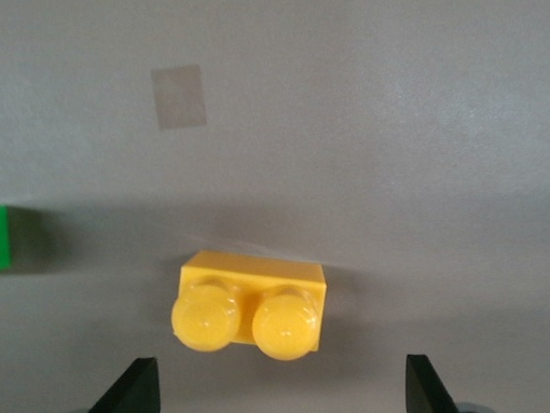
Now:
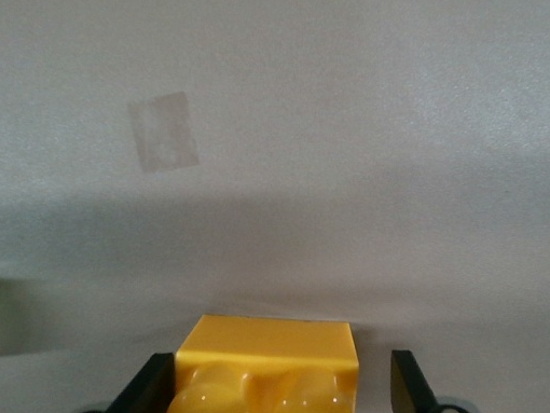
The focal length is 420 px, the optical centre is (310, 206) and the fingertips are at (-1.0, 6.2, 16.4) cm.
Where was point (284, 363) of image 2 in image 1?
[265, 281]
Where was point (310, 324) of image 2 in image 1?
[289, 262]
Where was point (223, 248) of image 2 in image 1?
[222, 196]
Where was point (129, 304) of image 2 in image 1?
[141, 238]
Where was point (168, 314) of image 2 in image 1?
[172, 248]
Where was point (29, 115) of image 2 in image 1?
[67, 74]
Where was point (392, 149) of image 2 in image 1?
[365, 123]
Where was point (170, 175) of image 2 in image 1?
[182, 132]
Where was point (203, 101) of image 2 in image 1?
[213, 74]
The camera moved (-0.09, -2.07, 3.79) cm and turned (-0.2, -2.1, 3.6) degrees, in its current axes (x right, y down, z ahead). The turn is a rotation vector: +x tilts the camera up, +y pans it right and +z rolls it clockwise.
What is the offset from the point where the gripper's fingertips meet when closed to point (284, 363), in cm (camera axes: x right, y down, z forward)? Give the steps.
Same point in image 1: (265, 281)
Lens distortion: small
With the camera's turn undone = (265, 281) rotated by (0.2, 2.1, -3.6) degrees = (285, 281)
Disparity in y = 281 - 363 = -82 px
Pixels from centre = 281 - 206 = 75 px
Depth = (focal length * move down - pixels from centre * move ahead) / disparity = (420 * (-2.07) - 75 * 3.79) / (-82) = (-869.4 - 284.25) / (-82) = -1153.65 / (-82) = 14.1 cm
Right of the camera = (x - centre x) * depth / focal length = (284 - 310) * 14.1 / 420 = -0.9 cm
Down from the camera = (y - centre y) * depth / focal length = (363 - 206) * 14.1 / 420 = 5.3 cm
From the fingertips = (right, down, depth) - fingertips = (-0.9, 5.3, 14.1) - (-1.0, 6.2, 16.4) = (0.1, -0.9, -2.3) cm
Would the fingertips close on that exact spot? maybe
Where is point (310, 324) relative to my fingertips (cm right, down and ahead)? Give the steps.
Same point in image 1: (289, 262)
Lens distortion: small
With the camera's turn undone = (289, 262) rotated by (0.2, 2.1, -3.6) degrees = (308, 261)
Disparity in y = 261 - 324 = -63 px
Pixels from centre = 261 - 206 = 55 px
Depth = (focal length * move down - pixels from centre * move ahead) / disparity = (420 * (-2.07) - 55 * 3.79) / (-63) = (-869.4 - 208.45) / (-63) = -1077.85 / (-63) = 17.1 cm
Right of the camera = (x - centre x) * depth / focal length = (310 - 310) * 17.1 / 420 = 0.0 cm
Down from the camera = (y - centre y) * depth / focal length = (324 - 206) * 17.1 / 420 = 4.8 cm
From the fingertips = (right, down, depth) - fingertips = (0.0, 4.8, 17.1) - (-1.0, 6.2, 16.4) = (1.0, -1.4, 0.7) cm
Would the fingertips close on that exact spot? maybe
